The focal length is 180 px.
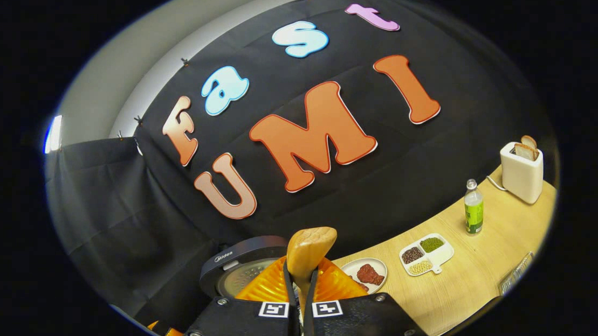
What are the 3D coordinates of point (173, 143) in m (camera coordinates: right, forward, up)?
(-0.630, 0.695, 0.151)

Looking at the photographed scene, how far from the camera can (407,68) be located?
0.428 m

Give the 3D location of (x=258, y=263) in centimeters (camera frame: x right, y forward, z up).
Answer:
(-6.1, 21.3, -15.9)

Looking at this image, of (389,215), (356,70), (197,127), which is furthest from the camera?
(197,127)

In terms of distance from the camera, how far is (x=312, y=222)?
0.632 meters

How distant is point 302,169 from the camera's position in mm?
584

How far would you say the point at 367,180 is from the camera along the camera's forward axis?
55.5cm

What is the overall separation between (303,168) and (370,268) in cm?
45.7

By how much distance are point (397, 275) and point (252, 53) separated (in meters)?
1.025

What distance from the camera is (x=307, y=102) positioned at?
0.528 m

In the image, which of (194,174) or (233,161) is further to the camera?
(194,174)

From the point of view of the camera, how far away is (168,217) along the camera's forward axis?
0.687 meters

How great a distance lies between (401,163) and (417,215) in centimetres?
26.0

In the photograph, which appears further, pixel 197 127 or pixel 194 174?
pixel 194 174

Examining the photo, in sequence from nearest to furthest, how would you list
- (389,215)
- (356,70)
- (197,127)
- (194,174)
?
1. (356,70)
2. (389,215)
3. (197,127)
4. (194,174)

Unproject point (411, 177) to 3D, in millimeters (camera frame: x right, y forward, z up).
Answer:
(400, 520, -35)

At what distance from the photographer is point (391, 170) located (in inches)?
20.91

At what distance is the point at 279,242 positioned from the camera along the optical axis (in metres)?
0.224

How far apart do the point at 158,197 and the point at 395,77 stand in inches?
49.80

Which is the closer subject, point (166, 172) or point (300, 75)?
point (300, 75)

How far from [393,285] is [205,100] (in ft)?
3.349

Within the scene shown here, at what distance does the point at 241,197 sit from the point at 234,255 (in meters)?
0.505

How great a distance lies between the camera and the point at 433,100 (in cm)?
43.5
